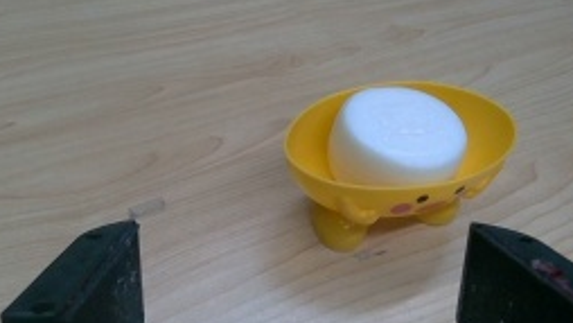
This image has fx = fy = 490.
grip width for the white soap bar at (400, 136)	6.5 centimetres
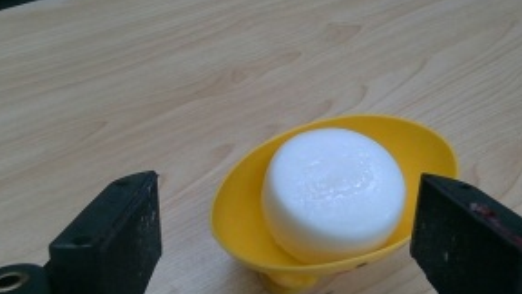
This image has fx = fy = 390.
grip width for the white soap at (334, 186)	6.5 centimetres
